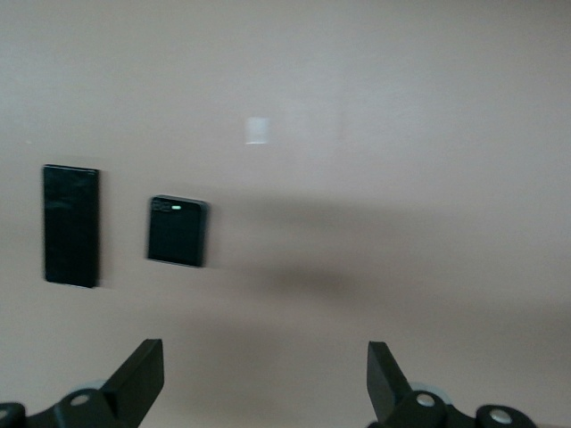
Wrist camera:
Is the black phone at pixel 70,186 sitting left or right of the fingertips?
Confirmed: left.
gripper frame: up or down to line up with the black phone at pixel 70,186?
The gripper should go up.
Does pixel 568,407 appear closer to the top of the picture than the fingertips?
No.
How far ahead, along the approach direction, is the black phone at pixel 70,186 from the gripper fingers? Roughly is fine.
Approx. 28 cm.
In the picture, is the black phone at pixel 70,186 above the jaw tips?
Yes.
